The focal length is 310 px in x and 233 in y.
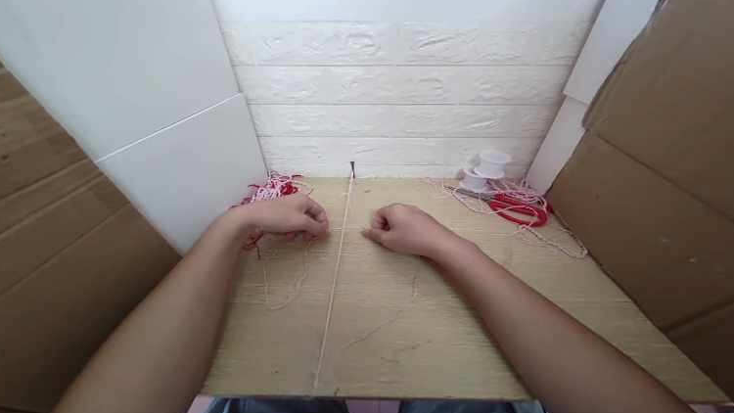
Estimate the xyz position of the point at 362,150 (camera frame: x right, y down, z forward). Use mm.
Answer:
(-8, -132, 537)

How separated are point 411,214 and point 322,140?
0.791 ft

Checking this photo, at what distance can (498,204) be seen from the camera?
1.693 ft

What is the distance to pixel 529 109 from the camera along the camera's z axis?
1.503 feet

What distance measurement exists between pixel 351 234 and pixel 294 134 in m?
0.240

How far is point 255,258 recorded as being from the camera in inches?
17.42

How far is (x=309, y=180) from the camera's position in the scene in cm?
59.4

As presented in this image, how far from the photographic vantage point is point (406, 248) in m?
0.390

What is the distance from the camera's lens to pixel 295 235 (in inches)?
17.94

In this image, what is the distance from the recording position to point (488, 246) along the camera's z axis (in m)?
0.448

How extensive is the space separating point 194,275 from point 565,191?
49.8cm

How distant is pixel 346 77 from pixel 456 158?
27.0 centimetres

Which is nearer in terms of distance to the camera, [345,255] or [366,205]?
[345,255]

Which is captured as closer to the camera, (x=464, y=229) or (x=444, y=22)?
(x=444, y=22)

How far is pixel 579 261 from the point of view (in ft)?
1.412

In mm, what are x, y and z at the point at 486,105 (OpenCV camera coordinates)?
(189, -208, 452)

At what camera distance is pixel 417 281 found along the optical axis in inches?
15.99

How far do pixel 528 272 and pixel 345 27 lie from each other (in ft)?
1.572

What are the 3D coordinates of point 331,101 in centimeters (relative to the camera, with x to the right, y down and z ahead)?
(-5.5, -21.6, 45.1)

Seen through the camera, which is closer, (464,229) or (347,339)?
(347,339)

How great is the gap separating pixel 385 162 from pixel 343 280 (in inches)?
10.94
